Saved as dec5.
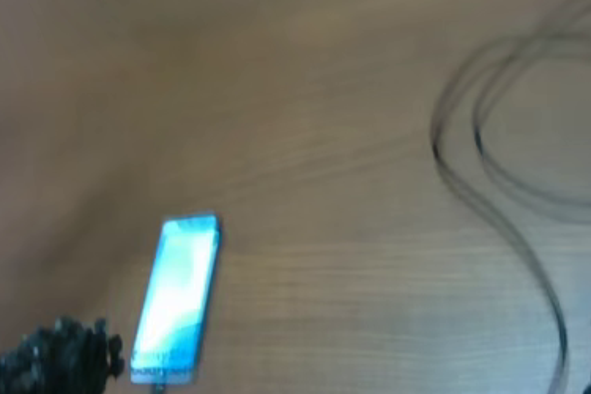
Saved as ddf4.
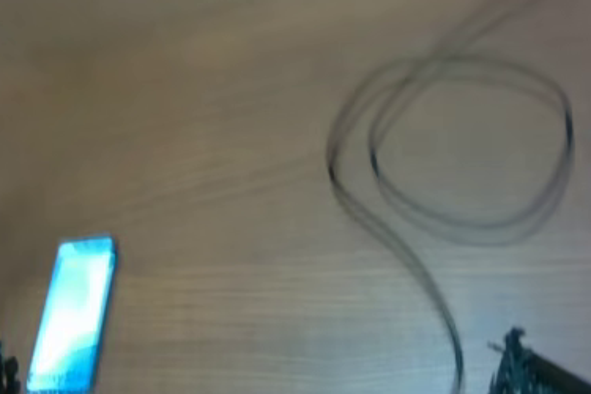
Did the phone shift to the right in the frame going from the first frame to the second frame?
no
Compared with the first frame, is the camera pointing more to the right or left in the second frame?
right
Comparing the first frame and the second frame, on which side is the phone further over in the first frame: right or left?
right
